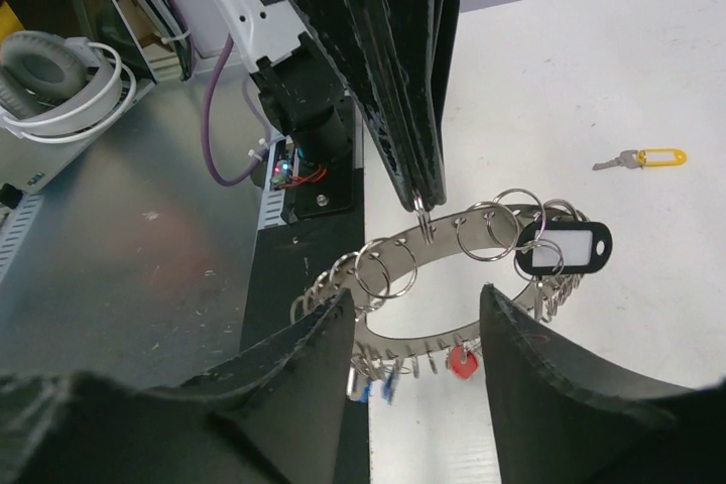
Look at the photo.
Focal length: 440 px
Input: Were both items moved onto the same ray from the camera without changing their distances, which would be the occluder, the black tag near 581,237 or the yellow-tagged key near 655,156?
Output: the black tag
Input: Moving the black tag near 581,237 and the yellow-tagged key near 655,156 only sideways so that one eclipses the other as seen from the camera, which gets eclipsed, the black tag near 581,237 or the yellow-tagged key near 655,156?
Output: the yellow-tagged key
